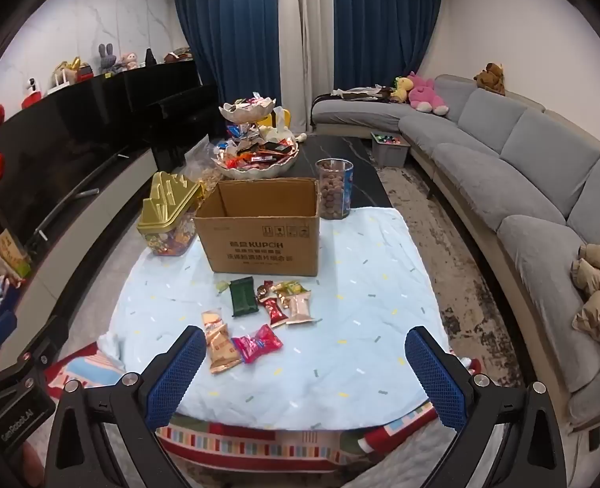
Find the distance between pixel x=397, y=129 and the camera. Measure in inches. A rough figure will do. 70 in
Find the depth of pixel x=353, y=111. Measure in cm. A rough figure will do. 178 cm
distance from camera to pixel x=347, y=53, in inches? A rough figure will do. 80 in
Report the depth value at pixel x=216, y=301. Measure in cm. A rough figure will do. 46 cm
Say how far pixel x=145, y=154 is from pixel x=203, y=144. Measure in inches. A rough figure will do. 44 in
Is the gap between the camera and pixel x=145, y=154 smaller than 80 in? yes
